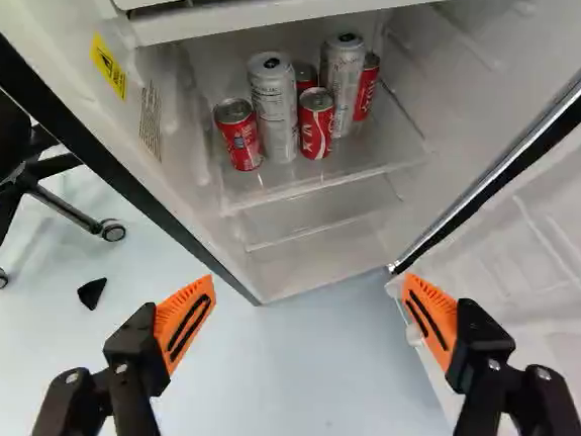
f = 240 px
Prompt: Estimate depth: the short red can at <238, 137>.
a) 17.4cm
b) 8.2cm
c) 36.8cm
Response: c) 36.8cm

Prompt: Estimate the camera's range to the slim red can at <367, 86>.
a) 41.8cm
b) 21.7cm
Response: a) 41.8cm

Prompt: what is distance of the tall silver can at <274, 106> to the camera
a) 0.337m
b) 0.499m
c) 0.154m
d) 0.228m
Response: a) 0.337m

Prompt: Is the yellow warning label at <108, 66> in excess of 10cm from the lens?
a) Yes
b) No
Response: a) Yes

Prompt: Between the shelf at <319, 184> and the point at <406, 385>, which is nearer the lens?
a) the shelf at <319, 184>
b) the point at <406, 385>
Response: a) the shelf at <319, 184>

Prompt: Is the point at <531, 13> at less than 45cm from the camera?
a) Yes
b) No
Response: a) Yes

